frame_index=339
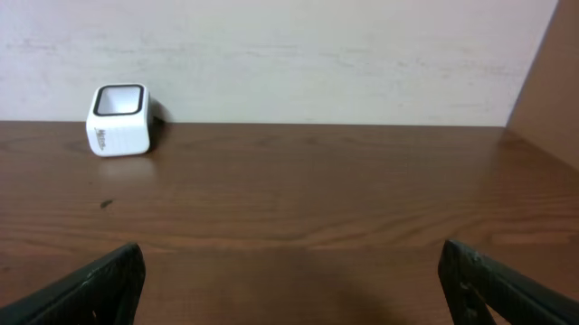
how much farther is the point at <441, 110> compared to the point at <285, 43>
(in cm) 8 centimetres
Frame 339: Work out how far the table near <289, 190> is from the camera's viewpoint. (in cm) 41 centimetres
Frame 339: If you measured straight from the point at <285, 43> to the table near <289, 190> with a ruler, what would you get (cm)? 29 centimetres
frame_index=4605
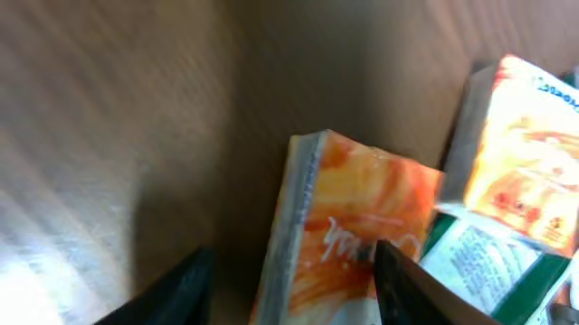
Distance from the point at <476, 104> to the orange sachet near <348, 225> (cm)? 10 centimetres
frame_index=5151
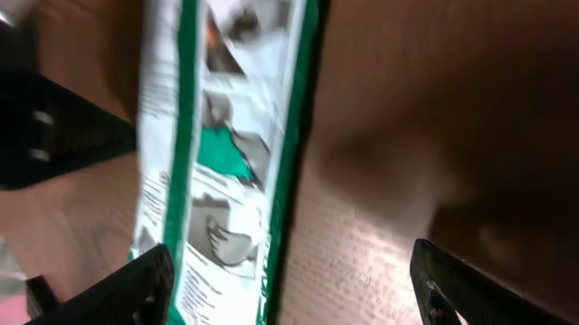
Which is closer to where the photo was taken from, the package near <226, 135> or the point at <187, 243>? The package near <226, 135>
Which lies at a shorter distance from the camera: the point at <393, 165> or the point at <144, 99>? The point at <393, 165>
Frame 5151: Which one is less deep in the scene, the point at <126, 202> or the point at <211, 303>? The point at <211, 303>
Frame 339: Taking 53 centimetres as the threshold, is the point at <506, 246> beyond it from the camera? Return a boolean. False
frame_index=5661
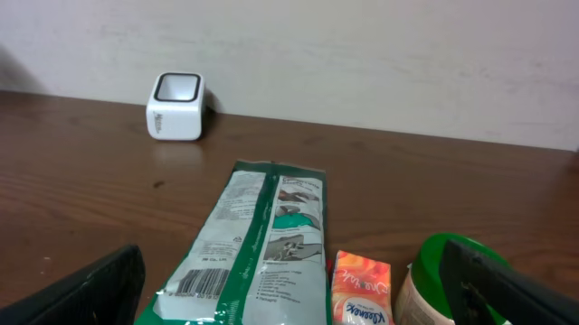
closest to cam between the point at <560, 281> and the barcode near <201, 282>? The barcode near <201, 282>
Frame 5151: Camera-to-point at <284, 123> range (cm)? 12 centimetres
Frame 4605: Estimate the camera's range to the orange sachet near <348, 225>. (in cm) 9 centimetres
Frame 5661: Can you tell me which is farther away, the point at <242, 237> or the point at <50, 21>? The point at <50, 21>
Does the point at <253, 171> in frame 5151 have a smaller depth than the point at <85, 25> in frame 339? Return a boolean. True
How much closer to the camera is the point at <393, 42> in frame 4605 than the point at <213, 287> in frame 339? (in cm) 15 centimetres
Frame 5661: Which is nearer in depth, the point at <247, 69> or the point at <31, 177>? The point at <31, 177>
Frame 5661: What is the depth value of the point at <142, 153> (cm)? 46 centimetres
